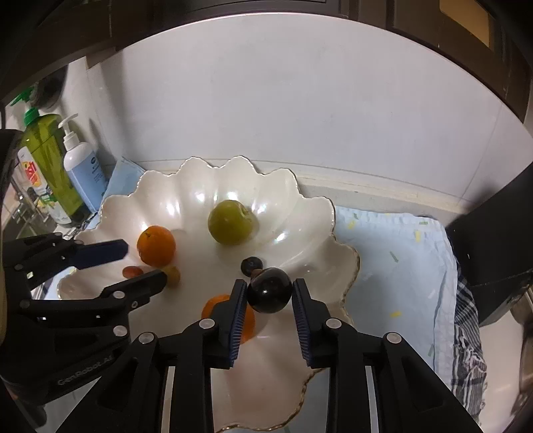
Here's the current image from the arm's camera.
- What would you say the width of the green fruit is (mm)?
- 48 mm
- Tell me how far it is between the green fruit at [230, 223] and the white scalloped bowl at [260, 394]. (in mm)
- 156 mm
